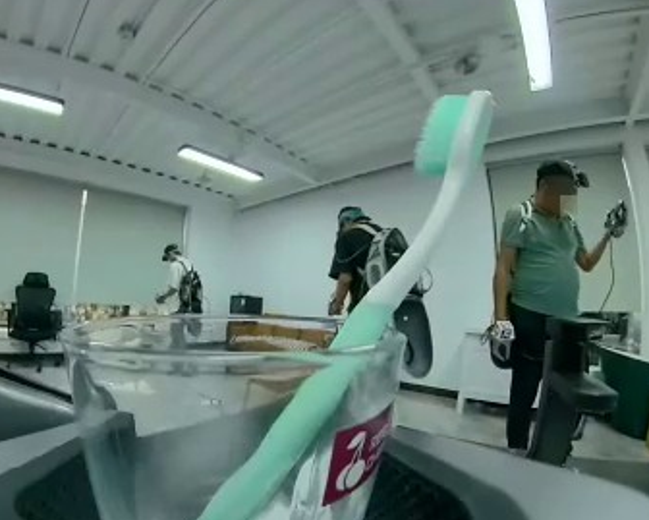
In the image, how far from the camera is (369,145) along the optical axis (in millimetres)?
3686

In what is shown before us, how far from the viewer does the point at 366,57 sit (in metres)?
2.239

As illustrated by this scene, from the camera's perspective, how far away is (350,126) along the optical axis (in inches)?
128.17

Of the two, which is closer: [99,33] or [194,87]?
[99,33]

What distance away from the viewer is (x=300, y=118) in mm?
3046

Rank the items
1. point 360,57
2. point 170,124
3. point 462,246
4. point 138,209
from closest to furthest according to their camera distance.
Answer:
point 360,57 < point 170,124 < point 462,246 < point 138,209

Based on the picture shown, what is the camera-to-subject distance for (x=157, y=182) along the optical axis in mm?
4063

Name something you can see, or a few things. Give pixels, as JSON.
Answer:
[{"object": "toothbrush", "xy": [325, 389]}, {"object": "glass", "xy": [228, 505]}]

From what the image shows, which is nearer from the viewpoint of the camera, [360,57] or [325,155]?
[360,57]

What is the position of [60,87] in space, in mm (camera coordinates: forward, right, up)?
(1814, -2322, 1749)

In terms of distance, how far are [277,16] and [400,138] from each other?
210.8 centimetres

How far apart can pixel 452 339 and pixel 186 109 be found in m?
3.679

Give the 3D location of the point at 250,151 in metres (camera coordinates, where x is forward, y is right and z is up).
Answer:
(3.289, -0.821, 1.292)

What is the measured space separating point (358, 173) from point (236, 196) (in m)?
2.441

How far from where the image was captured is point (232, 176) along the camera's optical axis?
442.8 cm

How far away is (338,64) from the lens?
2314mm

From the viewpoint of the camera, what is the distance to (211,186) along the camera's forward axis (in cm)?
472.8

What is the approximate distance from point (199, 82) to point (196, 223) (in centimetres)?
278.3
